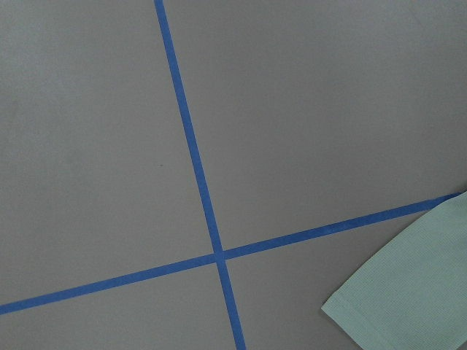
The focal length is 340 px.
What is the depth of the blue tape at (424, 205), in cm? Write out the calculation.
Physical size ≈ 24.0 cm
Edge pixels: (224, 255), (444, 200)
Apparent size = √((444 − 224)² + (255 − 200)²) = 227 px
Distance = focal length × physical size ÷ apparent size = 340 × 24.0 ÷ 227 = 35.9 cm
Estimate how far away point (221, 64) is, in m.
0.386
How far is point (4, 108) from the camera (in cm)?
39.7
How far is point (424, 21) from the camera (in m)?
0.377
